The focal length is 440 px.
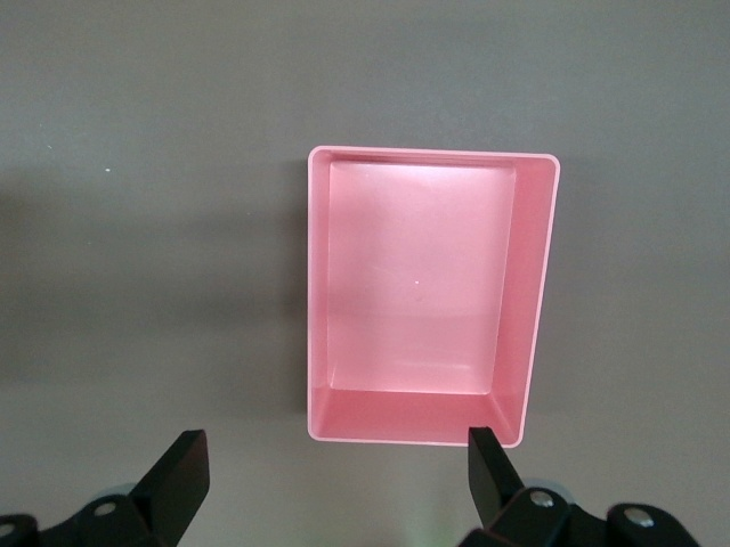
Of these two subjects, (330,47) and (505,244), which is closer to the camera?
(330,47)

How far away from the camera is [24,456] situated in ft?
2.028

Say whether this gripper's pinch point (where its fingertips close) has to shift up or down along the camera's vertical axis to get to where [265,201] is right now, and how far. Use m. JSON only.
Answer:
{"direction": "up", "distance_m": 0.149}

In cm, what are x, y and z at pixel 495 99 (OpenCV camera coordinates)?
(14.5, -19.9, 49.8)

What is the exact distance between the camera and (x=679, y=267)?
21.33 inches

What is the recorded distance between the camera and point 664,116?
499 mm

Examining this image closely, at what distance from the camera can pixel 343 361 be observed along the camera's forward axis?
1.906 ft

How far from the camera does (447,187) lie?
1.711 ft

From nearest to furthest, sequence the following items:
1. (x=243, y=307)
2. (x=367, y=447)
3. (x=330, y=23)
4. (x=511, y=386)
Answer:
(x=330, y=23) < (x=511, y=386) < (x=243, y=307) < (x=367, y=447)

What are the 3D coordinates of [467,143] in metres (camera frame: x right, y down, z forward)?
(0.115, -0.153, 0.509)

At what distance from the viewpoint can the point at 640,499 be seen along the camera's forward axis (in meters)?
0.626

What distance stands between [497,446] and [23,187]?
622 mm

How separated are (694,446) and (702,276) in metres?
0.244

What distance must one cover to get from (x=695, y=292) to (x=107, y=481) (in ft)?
2.740

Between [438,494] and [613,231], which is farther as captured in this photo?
[438,494]

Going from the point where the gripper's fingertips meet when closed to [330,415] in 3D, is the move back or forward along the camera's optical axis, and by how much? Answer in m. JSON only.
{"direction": "forward", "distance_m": 0.375}

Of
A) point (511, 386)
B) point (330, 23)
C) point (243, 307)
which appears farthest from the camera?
point (243, 307)

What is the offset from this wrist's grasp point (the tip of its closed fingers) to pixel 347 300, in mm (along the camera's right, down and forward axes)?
(-15, -28, 396)

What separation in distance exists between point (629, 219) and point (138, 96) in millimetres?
595

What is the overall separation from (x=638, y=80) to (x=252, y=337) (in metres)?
0.549

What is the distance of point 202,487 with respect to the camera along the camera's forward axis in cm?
14.6

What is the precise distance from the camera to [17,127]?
51.1cm

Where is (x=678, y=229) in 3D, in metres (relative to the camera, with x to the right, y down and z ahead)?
(0.377, -0.056, 0.531)

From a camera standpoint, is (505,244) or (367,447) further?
(367,447)

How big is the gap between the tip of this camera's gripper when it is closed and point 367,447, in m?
0.479

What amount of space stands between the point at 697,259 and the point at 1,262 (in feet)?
2.847

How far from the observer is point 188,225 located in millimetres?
537
